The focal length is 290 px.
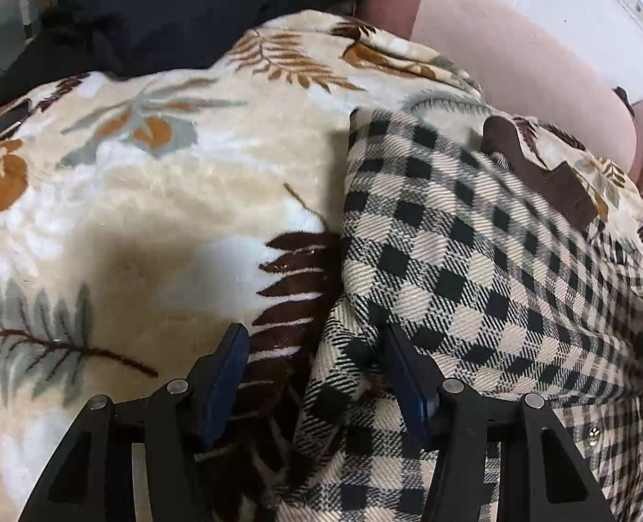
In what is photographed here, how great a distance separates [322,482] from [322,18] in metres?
0.469

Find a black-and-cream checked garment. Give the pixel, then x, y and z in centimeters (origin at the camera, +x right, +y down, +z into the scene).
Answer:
(460, 245), at (6.5, -0.7, 12.4)

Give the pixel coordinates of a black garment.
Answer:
(168, 1)

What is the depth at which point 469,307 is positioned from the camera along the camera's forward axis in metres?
0.116

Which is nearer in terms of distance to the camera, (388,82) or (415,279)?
(415,279)

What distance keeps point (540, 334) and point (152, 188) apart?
21.7 centimetres

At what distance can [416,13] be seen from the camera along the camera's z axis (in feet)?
1.079

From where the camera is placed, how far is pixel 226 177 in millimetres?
149

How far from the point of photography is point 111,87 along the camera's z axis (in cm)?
20.2

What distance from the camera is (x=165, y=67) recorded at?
0.217 metres

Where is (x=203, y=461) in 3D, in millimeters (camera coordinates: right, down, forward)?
(-47, 82, 90)

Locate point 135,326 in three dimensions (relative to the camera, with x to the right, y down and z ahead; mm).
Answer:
(-83, 30, 108)

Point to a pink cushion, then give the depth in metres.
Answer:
[507,48], 0.326 metres

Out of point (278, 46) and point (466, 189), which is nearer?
point (466, 189)

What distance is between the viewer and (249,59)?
24.7cm

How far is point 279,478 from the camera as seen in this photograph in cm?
9.3

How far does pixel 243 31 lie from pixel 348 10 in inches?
9.47

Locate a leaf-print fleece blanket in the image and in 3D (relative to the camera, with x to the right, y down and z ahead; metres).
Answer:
(154, 203), at (-0.083, -0.028, 0.125)

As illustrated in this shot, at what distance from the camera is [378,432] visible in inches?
4.21

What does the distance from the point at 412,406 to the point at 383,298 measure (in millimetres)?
48

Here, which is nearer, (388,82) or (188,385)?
(188,385)
